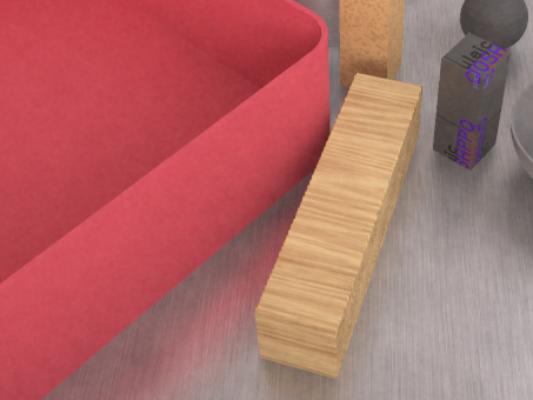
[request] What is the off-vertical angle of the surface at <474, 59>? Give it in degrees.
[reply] 90
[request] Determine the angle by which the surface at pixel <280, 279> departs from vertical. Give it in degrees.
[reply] 90
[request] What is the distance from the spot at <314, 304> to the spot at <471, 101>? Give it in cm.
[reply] 19.3
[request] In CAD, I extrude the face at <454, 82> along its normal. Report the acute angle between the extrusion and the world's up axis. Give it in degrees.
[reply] 90
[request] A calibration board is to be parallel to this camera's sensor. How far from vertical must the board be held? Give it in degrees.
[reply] 50
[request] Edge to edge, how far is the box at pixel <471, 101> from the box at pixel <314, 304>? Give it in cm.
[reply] 1.4
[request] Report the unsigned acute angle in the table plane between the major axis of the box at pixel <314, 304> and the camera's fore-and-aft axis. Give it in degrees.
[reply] 24
